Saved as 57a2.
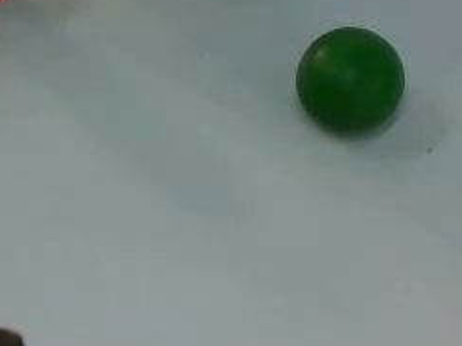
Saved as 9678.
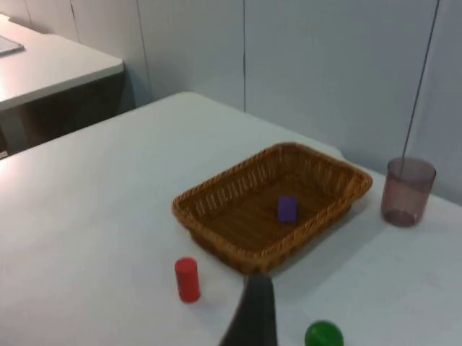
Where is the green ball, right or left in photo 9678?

right

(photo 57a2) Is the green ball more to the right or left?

right

